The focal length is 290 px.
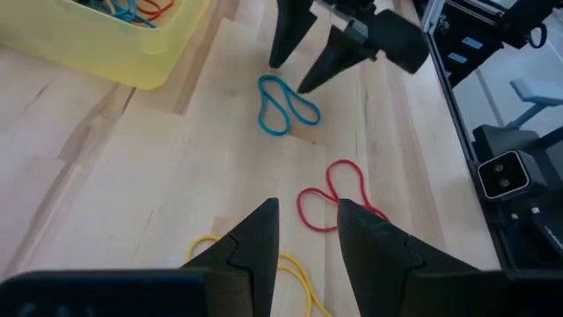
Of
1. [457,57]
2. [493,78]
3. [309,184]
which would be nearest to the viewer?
[309,184]

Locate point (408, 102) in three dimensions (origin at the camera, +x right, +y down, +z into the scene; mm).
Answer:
(159, -75, 363)

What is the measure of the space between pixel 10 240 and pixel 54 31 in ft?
0.461

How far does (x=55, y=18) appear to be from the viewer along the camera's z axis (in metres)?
0.186

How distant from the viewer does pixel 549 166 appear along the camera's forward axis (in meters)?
1.134

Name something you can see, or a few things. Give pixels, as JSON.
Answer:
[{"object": "blue band", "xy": [288, 114]}]

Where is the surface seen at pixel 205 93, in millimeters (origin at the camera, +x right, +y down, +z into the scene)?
(-71, -61, 258)

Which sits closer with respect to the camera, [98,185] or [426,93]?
[98,185]

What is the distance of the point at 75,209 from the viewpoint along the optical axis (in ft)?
0.578

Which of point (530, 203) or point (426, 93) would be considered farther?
point (426, 93)

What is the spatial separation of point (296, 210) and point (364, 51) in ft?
0.478

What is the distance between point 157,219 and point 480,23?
27.67 inches

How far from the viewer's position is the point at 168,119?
0.232 metres

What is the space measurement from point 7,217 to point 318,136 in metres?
0.231

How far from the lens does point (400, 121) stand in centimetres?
33.6

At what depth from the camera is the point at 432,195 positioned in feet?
0.951

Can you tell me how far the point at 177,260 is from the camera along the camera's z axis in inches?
7.13

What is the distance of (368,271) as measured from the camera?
7.8 cm
